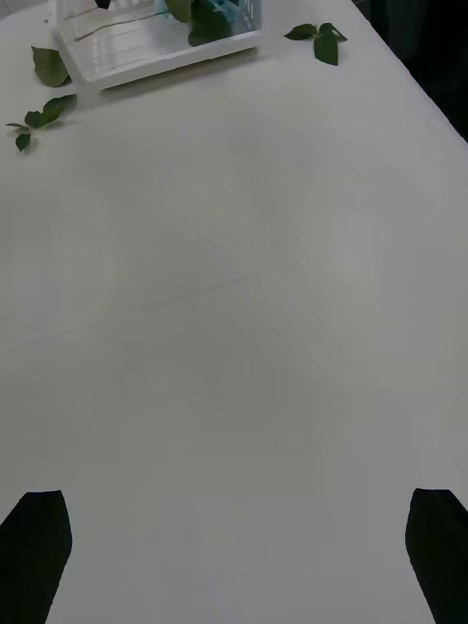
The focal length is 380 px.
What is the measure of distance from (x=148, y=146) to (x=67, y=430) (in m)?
0.458

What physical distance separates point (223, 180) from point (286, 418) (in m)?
0.359

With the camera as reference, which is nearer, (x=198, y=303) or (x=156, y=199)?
(x=198, y=303)

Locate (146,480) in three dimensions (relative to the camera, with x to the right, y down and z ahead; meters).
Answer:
(-0.088, 0.179, 0.409)

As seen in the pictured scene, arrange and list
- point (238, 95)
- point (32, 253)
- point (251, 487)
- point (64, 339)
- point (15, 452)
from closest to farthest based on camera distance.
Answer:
point (251, 487), point (15, 452), point (64, 339), point (32, 253), point (238, 95)

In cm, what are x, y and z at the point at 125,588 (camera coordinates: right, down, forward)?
(-10.1, 26.8, 36.9)

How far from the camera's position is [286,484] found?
0.388 metres

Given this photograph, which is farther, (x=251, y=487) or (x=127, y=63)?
(x=127, y=63)

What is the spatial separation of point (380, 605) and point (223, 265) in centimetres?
39.4

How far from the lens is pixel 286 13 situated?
2.432ft

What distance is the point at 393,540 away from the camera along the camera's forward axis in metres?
0.354

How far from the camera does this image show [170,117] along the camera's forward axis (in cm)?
65.7

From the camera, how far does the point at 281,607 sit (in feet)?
1.131

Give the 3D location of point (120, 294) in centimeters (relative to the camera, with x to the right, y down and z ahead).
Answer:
(-14.6, -2.5, 51.5)

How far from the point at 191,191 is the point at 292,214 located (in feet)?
0.515

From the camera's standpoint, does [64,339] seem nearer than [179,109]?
Yes

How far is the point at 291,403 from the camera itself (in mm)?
422

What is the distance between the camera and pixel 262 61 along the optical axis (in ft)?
2.251

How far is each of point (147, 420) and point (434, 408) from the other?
1.019ft

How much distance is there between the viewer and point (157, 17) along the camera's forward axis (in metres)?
0.785

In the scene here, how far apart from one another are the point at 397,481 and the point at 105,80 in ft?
2.485

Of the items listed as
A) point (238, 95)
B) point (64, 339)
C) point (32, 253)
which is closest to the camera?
point (64, 339)

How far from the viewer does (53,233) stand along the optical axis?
0.582 metres
